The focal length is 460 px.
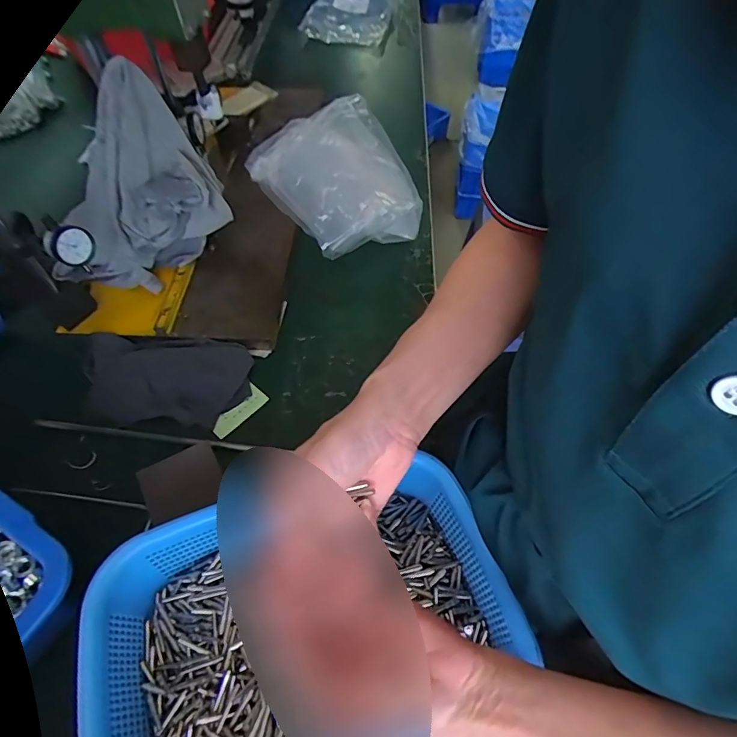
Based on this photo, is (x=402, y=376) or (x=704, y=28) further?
(x=402, y=376)

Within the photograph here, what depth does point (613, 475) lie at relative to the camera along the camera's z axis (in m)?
0.160

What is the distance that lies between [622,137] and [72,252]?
47.5 centimetres

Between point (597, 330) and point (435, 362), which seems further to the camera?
point (435, 362)

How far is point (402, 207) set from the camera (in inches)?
21.91

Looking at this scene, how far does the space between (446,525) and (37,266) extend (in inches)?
18.48

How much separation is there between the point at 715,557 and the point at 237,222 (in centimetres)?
58.3

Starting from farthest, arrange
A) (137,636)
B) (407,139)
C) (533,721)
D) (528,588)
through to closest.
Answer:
(407,139)
(137,636)
(528,588)
(533,721)

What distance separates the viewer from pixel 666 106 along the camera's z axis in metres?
0.127

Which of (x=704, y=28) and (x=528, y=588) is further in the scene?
(x=528, y=588)

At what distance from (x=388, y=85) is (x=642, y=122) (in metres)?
1.112

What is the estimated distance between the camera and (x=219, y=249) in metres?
0.577

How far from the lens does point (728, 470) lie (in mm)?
119

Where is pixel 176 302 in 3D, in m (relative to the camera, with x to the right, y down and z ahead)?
(-0.221, -0.076, 0.525)

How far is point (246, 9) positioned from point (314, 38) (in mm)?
139

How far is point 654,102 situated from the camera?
5.07 inches

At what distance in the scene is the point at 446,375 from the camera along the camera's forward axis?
11.51 inches

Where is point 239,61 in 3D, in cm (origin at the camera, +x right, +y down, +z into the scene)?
(-24.1, -57.4, 85.3)

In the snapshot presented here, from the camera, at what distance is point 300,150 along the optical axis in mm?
581

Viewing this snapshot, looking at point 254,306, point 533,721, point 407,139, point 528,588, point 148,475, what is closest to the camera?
point 533,721

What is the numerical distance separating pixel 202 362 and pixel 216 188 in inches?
8.84

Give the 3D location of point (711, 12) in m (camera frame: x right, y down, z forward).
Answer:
(0.089, -0.092, 0.118)

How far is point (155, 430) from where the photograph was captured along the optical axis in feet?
1.527
